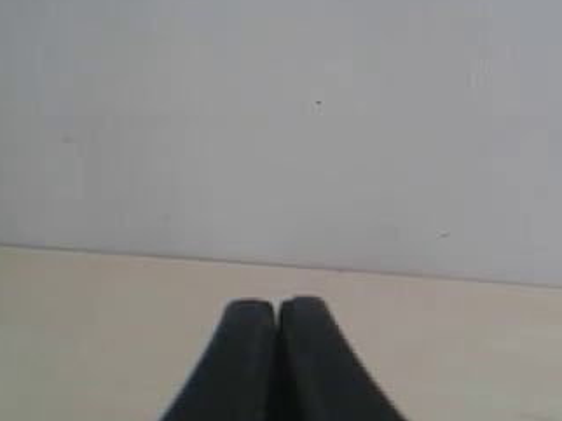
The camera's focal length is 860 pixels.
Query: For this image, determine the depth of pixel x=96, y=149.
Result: It's about 75.0 cm away.
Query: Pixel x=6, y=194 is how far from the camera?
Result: 81.4 cm, roughly.
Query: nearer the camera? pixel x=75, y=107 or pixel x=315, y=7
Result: Pixel x=315, y=7 is closer.
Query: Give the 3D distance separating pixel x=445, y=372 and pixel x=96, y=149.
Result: Roughly 34.6 cm in a straight line.
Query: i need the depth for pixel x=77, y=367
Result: 69.0 cm or so.
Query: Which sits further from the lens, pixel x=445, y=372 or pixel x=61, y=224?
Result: pixel x=61, y=224
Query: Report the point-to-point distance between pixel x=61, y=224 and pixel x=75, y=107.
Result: Approximately 13.6 cm.
